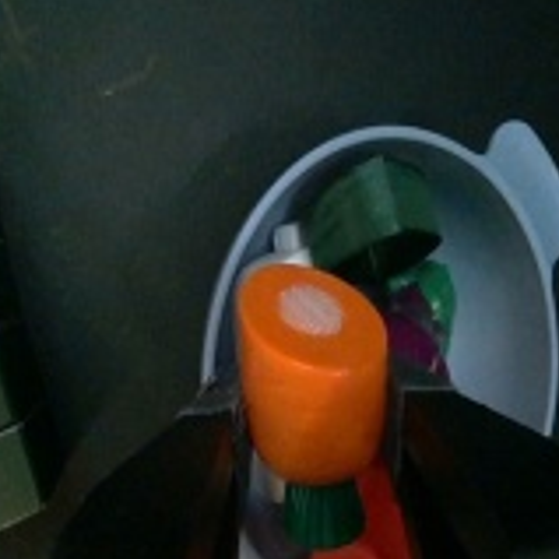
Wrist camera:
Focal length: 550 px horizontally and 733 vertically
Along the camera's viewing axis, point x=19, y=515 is 17 centimeters out.
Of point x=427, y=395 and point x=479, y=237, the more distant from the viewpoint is point x=479, y=237.
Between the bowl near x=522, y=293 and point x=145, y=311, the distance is 13 centimeters.
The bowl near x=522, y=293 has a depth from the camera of 19 centimeters.
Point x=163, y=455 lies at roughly 10 centimeters from the camera.
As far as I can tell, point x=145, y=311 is 20 centimeters from the camera.
